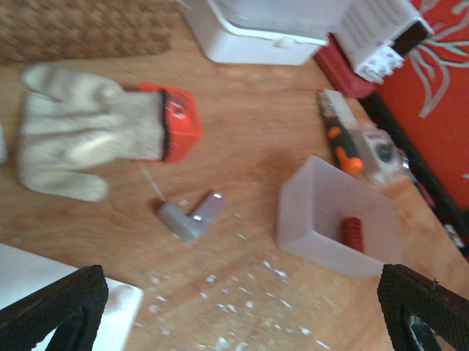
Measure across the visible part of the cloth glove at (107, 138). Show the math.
Physical size: about 12.8 cm
Edge pixels: (21, 123), (162, 149)
Apparent size = sqrt((162 - 21)^2 + (149 - 123)^2) = 143 px
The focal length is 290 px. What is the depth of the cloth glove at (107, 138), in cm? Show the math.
Depth = focal length * physical size / apparent size = 290 * 12.8 / 143 = 26.0 cm
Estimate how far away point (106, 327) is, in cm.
21.4
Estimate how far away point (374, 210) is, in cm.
40.6
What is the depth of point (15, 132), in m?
0.26
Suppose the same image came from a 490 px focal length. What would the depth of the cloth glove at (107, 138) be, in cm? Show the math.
Depth = focal length * physical size / apparent size = 490 * 12.8 / 143 = 43.9 cm
